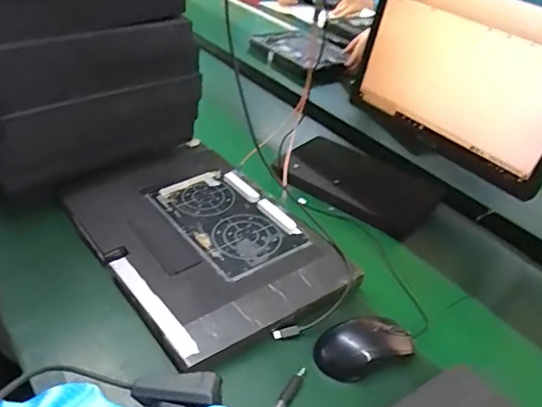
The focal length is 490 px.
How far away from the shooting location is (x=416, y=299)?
2.234 ft

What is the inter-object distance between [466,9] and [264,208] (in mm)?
411

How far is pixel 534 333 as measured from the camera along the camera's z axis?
32.71 inches

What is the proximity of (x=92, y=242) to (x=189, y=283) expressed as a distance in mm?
143

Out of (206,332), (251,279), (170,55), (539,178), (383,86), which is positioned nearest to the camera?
(206,332)

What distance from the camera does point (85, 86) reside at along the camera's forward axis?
59.7cm

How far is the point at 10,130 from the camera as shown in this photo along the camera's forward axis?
0.563 meters

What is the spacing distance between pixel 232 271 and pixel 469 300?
0.322 m

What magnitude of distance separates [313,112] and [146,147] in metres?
0.425

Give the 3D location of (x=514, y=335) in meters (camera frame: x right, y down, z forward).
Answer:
(0.305, 0.170, 0.652)

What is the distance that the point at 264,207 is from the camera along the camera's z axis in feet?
2.263

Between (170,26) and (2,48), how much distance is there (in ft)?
0.692

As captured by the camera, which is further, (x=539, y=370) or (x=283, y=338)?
(x=539, y=370)

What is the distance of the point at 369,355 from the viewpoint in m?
0.526

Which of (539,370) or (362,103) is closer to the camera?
(539,370)

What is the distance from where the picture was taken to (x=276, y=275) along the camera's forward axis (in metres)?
0.596

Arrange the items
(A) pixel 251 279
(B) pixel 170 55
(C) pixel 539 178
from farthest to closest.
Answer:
(C) pixel 539 178 > (B) pixel 170 55 > (A) pixel 251 279

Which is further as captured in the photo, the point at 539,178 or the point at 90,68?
the point at 539,178

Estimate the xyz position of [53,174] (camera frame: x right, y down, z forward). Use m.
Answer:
(-0.293, -0.040, 0.632)

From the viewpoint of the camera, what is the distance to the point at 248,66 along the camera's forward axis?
4.181 ft

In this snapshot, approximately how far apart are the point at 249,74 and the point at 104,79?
731 mm

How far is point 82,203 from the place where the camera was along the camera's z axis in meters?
0.651

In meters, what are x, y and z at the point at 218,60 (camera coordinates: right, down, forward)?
(-0.126, -0.325, 1.152)
